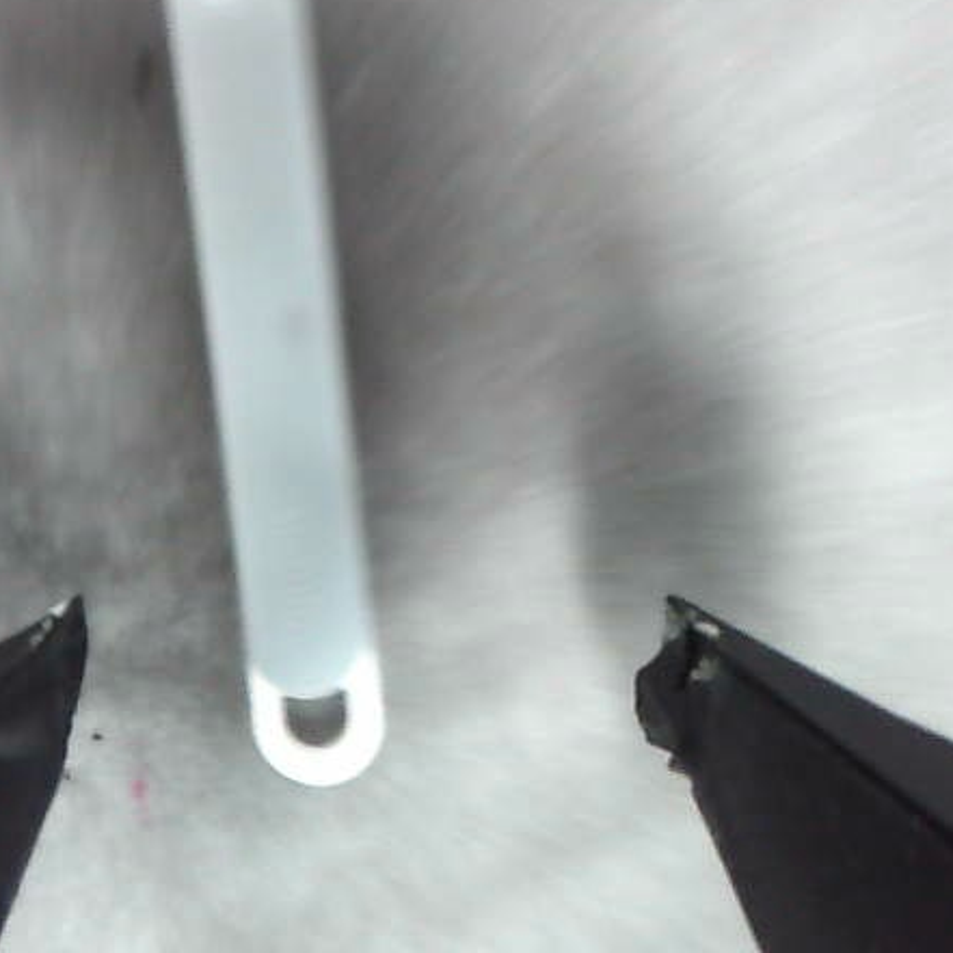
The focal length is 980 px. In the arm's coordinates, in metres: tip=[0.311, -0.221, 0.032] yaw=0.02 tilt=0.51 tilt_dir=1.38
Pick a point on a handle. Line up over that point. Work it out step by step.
Handle: at (269, 346)
Spot straight below the gripper: (356, 626)
Gap right in the image ≈ -0.013 m
Gap up in the image ≈ 0.044 m
Image right, in the arm's axes = (cos(yaw), sin(yaw)) = (cos(0.02), sin(0.02)) = (1.000, 0.020)
Image up, in the arm's axes = (-sin(yaw), cos(yaw)) = (-0.020, 1.000)
Move = gap right × image right + gap up × image up = -0.013 × (1.000, 0.020) + 0.044 × (-0.020, 1.000) = (-0.014, 0.044) m
Target = tip + move = (0.311, -0.221) + (-0.014, 0.044) = (0.297, -0.177) m
Length of the move = √((-0.014)² + 0.044²) = 0.046 m
Lined up to begin with (within 0.02 m)? 0.046 ≥ 0.02, so no
